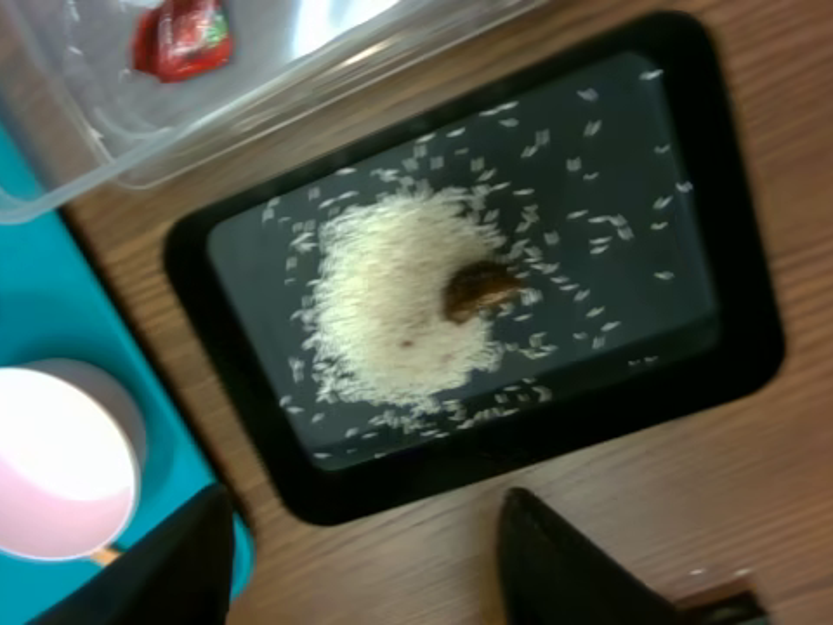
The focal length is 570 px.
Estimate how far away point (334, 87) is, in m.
0.278
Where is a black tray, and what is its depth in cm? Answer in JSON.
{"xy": [698, 353], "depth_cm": 31.0}
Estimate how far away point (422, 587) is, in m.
0.372
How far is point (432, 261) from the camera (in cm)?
30.2
